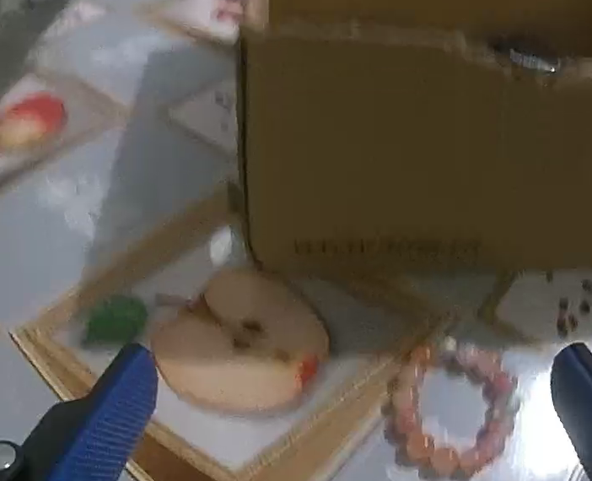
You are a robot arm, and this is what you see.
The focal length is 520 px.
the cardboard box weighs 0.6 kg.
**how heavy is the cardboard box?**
0.6 kg

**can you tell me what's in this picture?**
a brown cardboard box and a pink beaded bracelet sit on a surface printed with fruit pictures, including a halved apple, with blue and black gripper fingers at the edges.

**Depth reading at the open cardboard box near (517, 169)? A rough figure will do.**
~169 millimetres

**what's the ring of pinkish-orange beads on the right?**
it looks like a beaded bracelet.

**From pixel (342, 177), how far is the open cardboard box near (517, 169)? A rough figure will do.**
~62 millimetres

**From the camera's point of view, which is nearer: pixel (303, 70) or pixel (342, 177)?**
Pixel (303, 70)

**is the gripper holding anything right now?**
no, there's nothing between its blue and black fingers that it's gripping.

